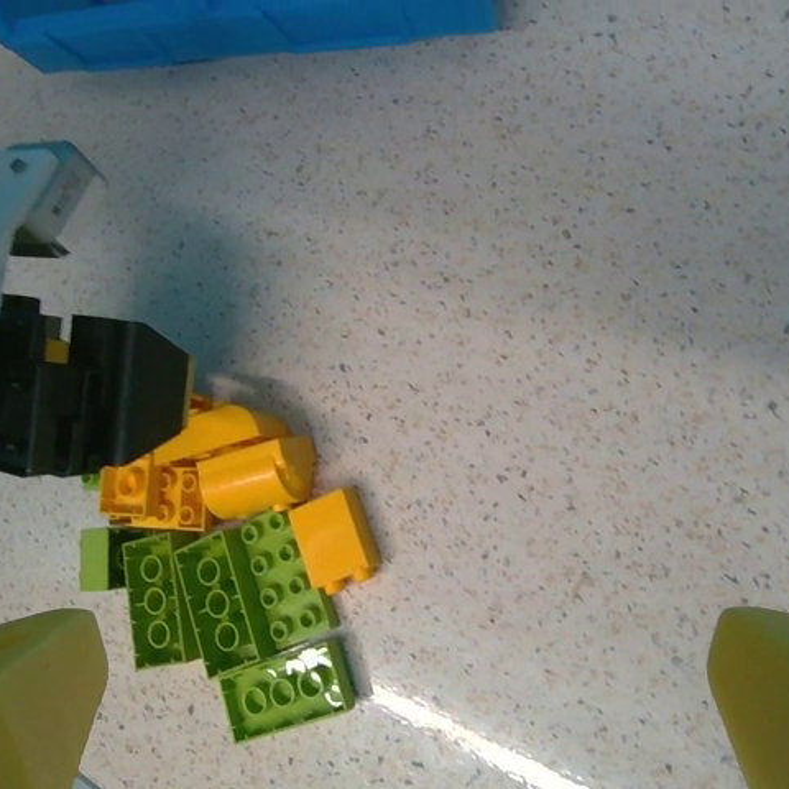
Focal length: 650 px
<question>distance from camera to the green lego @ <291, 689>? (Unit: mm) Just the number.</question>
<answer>294</answer>
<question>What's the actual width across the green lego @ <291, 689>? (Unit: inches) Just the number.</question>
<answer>1.2</answer>
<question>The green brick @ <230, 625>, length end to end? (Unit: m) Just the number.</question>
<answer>0.063</answer>
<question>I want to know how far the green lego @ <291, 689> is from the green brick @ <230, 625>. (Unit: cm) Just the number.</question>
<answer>4.1</answer>
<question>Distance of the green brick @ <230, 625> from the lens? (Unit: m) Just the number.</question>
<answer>0.304</answer>
